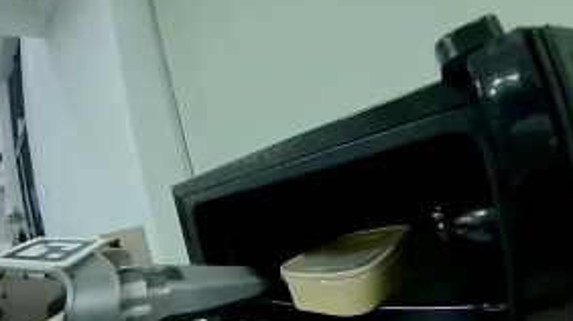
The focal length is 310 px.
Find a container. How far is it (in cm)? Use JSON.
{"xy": [348, 267], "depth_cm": 28.2}
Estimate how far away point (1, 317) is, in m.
0.17
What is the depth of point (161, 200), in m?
1.22
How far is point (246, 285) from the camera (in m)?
0.20
